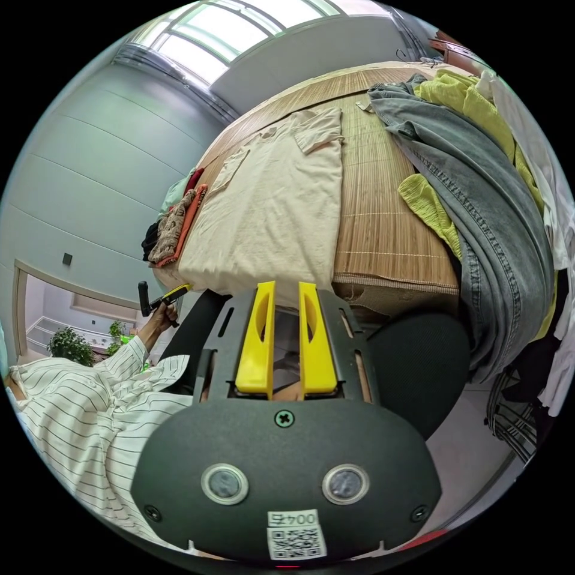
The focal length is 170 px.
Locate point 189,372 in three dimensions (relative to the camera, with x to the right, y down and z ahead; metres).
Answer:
(-0.246, 0.212, 0.345)

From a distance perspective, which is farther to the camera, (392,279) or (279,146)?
(279,146)

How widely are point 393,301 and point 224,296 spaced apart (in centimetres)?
46.5

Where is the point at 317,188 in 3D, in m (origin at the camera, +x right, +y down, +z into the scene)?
(0.062, -0.209, 0.313)

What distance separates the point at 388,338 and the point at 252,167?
65.1cm

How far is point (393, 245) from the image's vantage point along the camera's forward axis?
0.21 metres

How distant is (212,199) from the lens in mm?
611

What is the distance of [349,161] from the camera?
0.30 metres

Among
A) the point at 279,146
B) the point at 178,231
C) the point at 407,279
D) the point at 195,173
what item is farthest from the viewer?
the point at 195,173

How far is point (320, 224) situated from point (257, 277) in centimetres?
15.8

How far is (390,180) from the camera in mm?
236

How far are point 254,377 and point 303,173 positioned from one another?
1.407 ft

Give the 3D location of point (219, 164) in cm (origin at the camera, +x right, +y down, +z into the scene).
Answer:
(-39.6, -71.8, 77.1)

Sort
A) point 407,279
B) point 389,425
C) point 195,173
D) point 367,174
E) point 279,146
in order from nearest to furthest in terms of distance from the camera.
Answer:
point 389,425 < point 407,279 < point 367,174 < point 279,146 < point 195,173

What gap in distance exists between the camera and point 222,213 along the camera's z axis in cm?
50.8

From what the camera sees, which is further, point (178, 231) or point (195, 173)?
point (195, 173)

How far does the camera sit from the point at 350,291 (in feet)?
0.85

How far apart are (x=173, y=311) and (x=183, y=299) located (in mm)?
1476

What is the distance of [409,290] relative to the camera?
18.6 cm

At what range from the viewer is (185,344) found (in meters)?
0.41

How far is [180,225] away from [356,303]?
30.95 inches

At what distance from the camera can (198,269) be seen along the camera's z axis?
490 millimetres

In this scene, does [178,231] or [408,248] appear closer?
[408,248]
